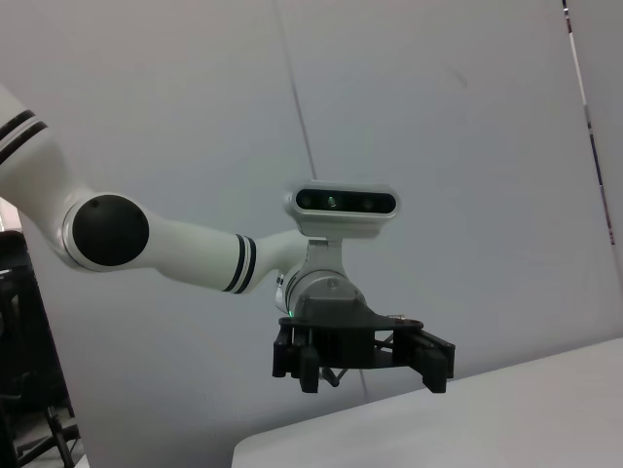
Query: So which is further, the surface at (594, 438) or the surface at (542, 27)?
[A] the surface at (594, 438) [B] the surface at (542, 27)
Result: B
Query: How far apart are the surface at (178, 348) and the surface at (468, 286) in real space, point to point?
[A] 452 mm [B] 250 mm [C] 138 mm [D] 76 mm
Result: A
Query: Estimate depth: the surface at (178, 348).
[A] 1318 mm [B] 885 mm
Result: B
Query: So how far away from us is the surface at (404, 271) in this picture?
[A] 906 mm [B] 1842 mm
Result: A
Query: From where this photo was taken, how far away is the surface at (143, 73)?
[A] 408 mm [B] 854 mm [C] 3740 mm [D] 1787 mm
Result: B
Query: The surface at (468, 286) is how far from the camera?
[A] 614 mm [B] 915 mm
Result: B
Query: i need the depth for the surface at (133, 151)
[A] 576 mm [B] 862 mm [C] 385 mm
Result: B
